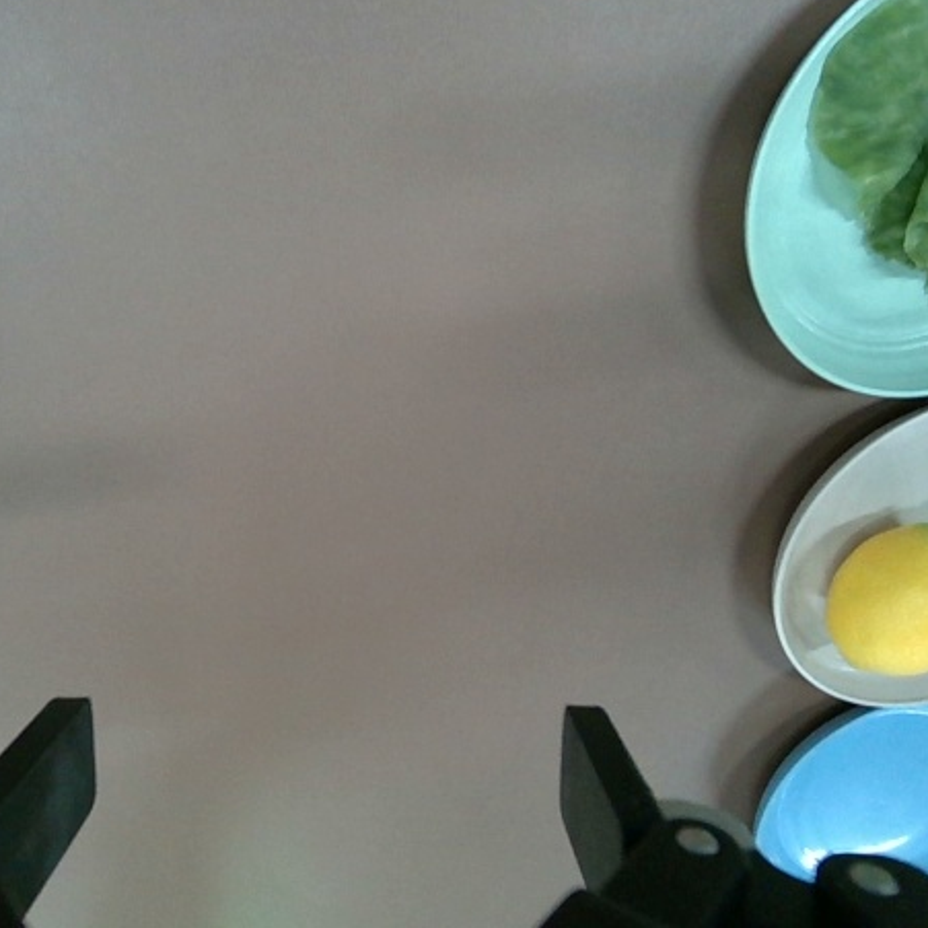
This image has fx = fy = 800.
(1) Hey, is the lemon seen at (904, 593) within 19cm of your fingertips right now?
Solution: no
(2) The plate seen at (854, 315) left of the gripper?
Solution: no
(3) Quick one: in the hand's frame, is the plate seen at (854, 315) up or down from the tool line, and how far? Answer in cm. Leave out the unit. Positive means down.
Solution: -10.5
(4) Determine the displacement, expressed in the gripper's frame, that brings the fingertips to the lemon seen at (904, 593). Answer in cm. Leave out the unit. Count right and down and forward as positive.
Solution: 27.9, 3.6, 23.9
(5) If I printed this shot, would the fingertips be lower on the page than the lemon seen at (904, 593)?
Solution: yes
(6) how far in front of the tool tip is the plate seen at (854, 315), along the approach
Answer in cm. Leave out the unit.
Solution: 23.7
